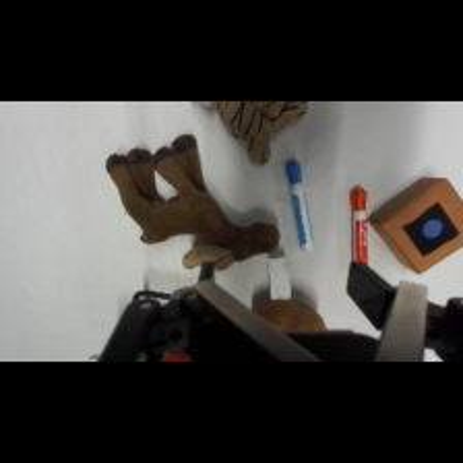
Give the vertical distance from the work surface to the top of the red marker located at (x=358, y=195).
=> 1.5 centimetres.
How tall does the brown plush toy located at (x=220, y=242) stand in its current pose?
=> 6.7 centimetres.
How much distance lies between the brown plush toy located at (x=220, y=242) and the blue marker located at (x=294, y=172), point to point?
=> 13.1 centimetres.
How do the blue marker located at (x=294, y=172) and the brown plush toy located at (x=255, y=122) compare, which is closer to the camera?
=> The brown plush toy.
